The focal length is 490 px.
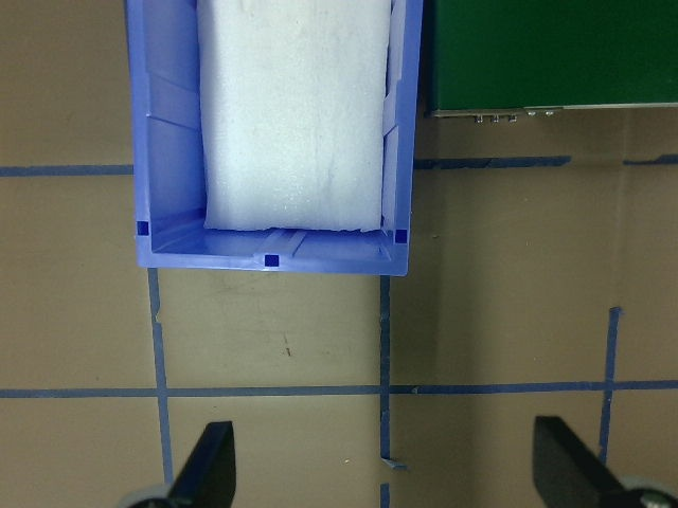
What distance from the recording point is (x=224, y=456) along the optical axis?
0.134 m

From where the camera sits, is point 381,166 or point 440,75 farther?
point 381,166

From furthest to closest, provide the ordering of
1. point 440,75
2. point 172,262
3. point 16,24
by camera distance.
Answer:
point 16,24 → point 440,75 → point 172,262

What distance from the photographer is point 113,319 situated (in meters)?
0.518

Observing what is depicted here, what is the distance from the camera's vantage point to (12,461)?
21.59 inches

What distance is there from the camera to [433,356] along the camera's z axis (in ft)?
1.717

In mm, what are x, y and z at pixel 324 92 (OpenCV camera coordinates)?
(-17, -145, 442)

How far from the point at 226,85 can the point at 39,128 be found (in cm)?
20.3

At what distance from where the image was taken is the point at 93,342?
52.3 centimetres

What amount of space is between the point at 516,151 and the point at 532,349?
0.685 ft

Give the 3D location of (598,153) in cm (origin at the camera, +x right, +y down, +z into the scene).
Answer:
(25.3, -9.9, 48.6)

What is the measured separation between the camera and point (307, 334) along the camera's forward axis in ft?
1.706

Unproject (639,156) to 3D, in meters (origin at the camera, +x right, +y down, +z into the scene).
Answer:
(0.294, -0.097, 0.486)

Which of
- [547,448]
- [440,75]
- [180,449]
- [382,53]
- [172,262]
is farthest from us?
[180,449]

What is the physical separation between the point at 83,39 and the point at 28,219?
18.9 cm

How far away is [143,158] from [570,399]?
0.486 meters

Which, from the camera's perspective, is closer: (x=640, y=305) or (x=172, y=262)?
(x=172, y=262)

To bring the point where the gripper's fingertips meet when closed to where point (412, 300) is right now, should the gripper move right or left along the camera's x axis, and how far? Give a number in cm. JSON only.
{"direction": "right", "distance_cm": 6.0}

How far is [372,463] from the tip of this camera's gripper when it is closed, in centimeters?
42.4

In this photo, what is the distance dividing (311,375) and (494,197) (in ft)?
0.874

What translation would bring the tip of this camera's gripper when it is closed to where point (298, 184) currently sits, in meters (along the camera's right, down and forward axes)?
(-0.054, -0.122, 0.296)

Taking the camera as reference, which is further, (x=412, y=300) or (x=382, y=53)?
(x=412, y=300)

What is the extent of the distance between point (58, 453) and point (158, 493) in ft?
0.392

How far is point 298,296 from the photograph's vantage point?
0.513 m

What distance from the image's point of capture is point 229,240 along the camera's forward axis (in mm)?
427

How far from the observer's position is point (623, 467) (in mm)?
546

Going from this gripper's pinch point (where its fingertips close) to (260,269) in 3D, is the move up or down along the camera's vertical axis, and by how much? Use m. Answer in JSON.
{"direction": "up", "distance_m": 0.046}
